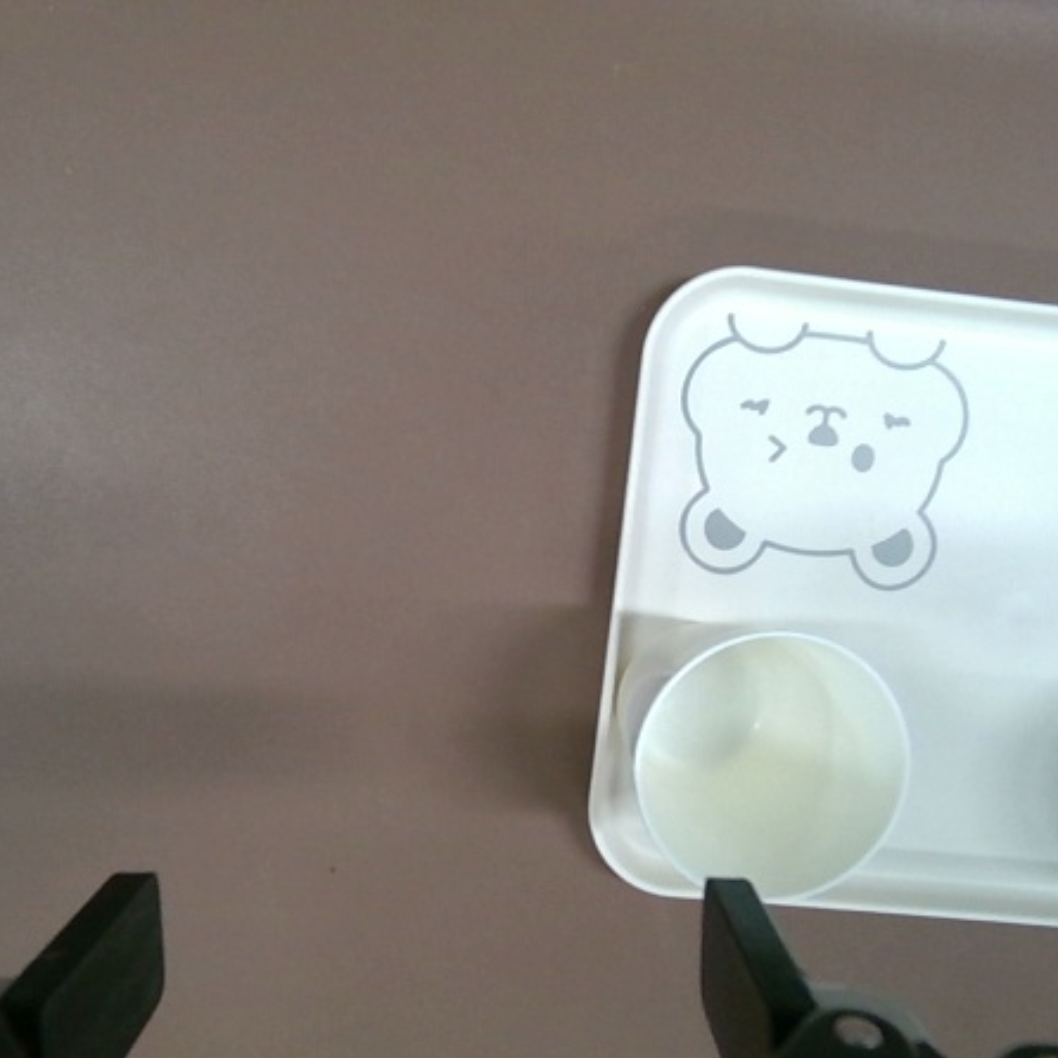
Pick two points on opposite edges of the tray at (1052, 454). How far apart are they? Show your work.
Actual size ≈ 22.1 cm
Edge pixels: (911, 912), (961, 295)
Size in the image = √((961 - 911)² + (912 - 295)²) = 619 px
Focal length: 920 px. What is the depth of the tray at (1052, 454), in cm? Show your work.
Depth = focal length · actual size / size in the image = 920 · 22.1 / 619 = 32.8 cm
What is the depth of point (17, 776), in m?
0.33
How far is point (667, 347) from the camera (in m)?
0.32
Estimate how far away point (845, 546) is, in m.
0.33
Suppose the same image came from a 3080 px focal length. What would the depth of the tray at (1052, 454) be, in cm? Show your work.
Depth = focal length · actual size / size in the image = 3080 · 22.1 / 619 = 110.0 cm
